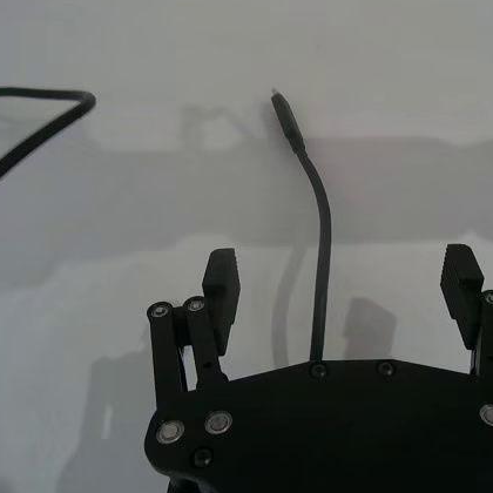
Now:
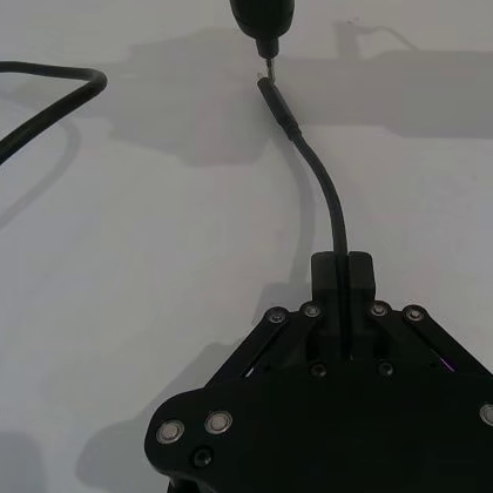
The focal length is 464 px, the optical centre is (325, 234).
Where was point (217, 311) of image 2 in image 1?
hidden
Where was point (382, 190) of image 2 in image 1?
[360, 212]
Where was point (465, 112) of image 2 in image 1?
[433, 138]
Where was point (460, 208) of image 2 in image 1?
[431, 225]
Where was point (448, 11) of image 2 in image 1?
[416, 45]
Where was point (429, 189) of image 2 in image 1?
[402, 209]
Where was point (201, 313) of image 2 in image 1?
hidden
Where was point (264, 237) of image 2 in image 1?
[257, 258]
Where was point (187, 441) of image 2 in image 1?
on the gripper
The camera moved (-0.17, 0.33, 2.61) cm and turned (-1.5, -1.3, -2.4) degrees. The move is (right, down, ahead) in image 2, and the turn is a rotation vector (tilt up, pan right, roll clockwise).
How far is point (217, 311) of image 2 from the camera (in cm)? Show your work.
In image 1: hidden, so can't triangulate
Depth by eye ~ 19.5 cm
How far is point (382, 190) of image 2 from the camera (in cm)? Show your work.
In image 1: (360, 212)
Lens distortion: small
Without the rotation = (360, 212) rotated by (1.5, 1.3, 2.4) degrees = (372, 201)
Shift in y = 201 - 190 = 11 px
Pixels from centre = 201 - 234 = -33 px
Depth = (focal length * move down - pixels from centre * move ahead) / shift = (464 * 0.33 - (-33) * 2.61) / 11 = (153.12 - (-86.13)) / 11 = 239.25 / 11 = 21.8 cm
